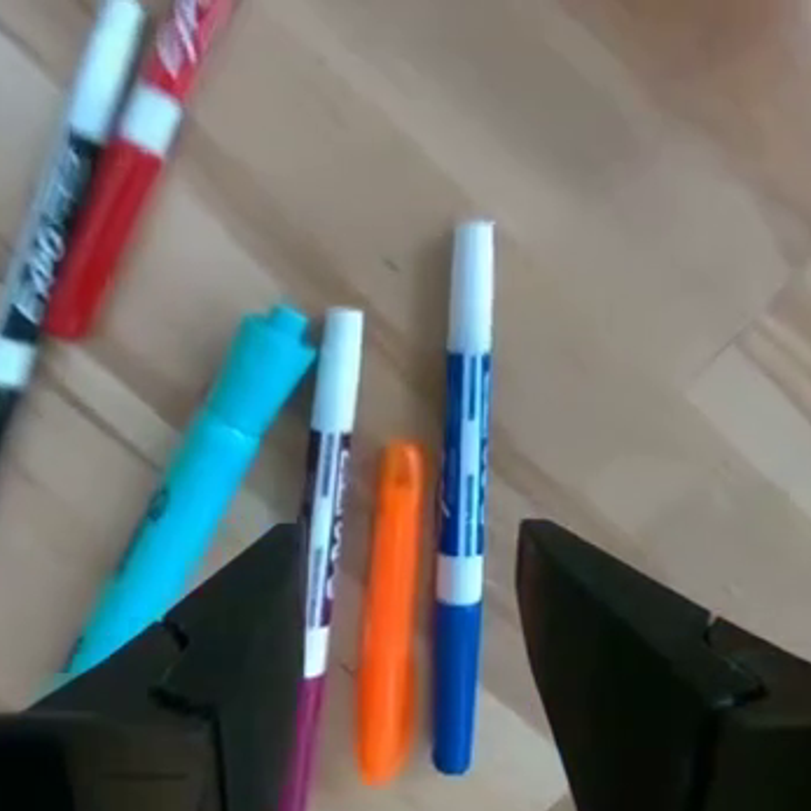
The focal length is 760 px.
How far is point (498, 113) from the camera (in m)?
0.173
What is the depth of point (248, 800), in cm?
7.2
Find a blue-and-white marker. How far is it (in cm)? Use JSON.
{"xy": [470, 295], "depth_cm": 17.6}
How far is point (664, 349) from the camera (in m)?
0.183
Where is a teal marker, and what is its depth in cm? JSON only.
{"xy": [269, 361], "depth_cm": 17.1}
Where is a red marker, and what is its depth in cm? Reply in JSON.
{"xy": [139, 148], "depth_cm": 16.5}
